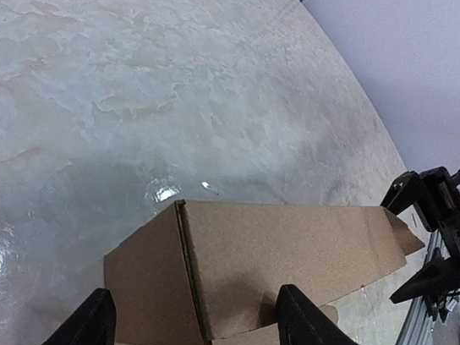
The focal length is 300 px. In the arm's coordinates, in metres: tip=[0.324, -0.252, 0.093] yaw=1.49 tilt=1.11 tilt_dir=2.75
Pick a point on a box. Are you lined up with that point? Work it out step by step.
Box: at (196, 277)
Where the gripper would land if it went straight down: (194, 301)
Gap right in the picture ≈ -0.006 m
Gap up in the picture ≈ 0.007 m
Picture right, in the arm's axes = (cos(yaw), sin(yaw)) = (cos(1.49), sin(1.49)) = (0.081, 0.997)
Picture up, in the arm's axes = (-sin(yaw), cos(yaw)) = (-0.997, 0.081)
Move = gap right × picture right + gap up × picture up = -0.006 × (0.081, 0.997) + 0.007 × (-0.997, 0.081) = (-0.007, -0.005) m
Goal = tip + move = (0.324, -0.252) + (-0.007, -0.005) = (0.317, -0.257) m
Length of the move = √((-0.007)² + (-0.005)²) = 0.009 m
Lined up (within 0.02 m)? 0.009 < 0.02, so yes
